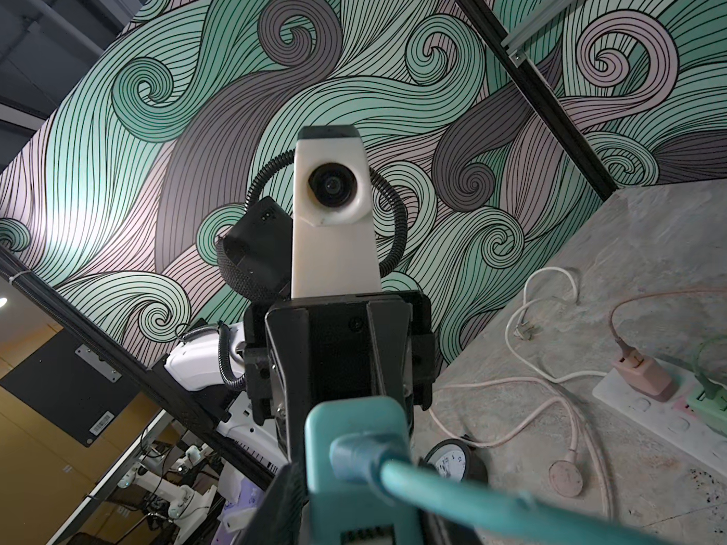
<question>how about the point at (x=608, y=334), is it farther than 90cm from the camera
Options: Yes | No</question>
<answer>No</answer>
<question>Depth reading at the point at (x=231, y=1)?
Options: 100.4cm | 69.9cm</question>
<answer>69.9cm</answer>
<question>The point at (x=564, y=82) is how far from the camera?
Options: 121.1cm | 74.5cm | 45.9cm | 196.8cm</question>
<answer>74.5cm</answer>
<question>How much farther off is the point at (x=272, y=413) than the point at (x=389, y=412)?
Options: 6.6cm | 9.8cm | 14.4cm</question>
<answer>9.8cm</answer>
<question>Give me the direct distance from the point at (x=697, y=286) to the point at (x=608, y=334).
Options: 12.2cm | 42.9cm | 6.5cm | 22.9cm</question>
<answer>12.2cm</answer>
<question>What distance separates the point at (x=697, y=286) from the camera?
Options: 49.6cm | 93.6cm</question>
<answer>49.6cm</answer>
